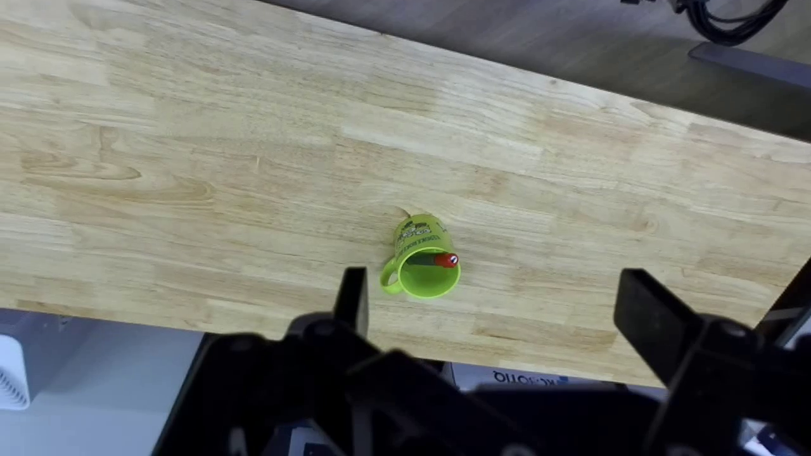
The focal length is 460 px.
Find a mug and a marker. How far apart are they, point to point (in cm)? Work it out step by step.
Mug: pixel (426, 282), depth ≈ 66.3 cm
Marker: pixel (446, 260), depth ≈ 60.7 cm
Gap across the image ≈ 4.2 cm
Depth gap = 66.3 - 60.7 = 5.6 cm
Total distance = sqrt(gap across the image^2 + depth gap^2) = sqrt(4.2^2 + 5.6^2) = 7.0 cm
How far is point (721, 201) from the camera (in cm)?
71.6
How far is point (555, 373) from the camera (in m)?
0.88
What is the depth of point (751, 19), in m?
1.24
